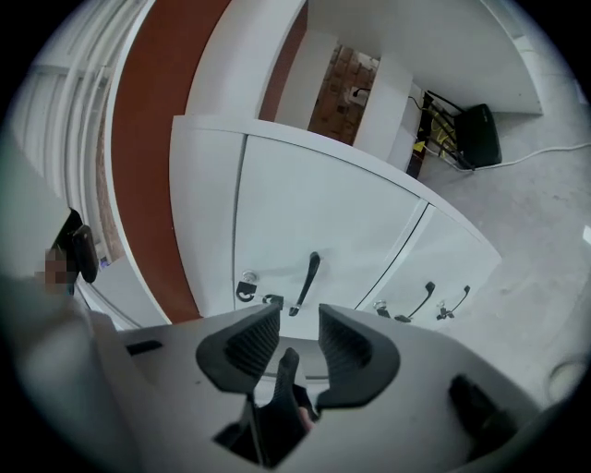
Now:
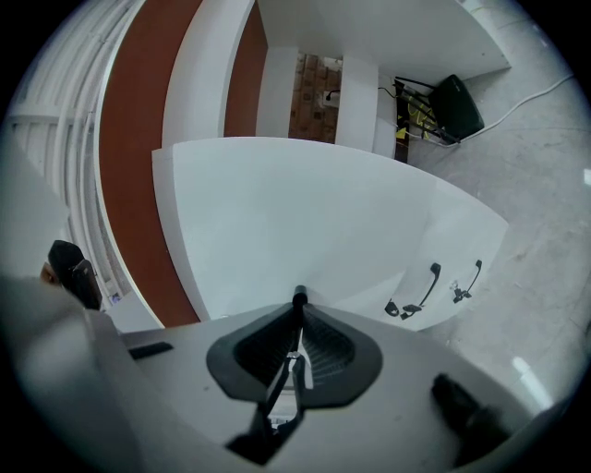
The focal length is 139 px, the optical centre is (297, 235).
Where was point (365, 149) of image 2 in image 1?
[381, 156]
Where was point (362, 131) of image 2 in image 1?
[383, 136]
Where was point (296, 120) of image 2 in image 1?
[319, 109]
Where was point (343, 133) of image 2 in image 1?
[364, 135]
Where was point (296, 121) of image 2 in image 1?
[319, 110]
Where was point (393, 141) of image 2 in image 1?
[410, 152]
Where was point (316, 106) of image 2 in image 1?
[341, 100]
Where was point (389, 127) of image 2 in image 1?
[409, 137]
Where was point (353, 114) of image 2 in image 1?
[378, 117]
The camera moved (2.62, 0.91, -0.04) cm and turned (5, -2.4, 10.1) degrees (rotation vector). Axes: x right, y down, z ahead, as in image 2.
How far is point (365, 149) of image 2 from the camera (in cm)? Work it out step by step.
Same point in image 1: (381, 156)
Lens distortion: too large to triangulate
Estimated depth ≈ 46.4 cm
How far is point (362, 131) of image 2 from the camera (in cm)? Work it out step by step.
Same point in image 1: (383, 136)
Lens distortion: too large to triangulate
Estimated depth ≈ 43.4 cm
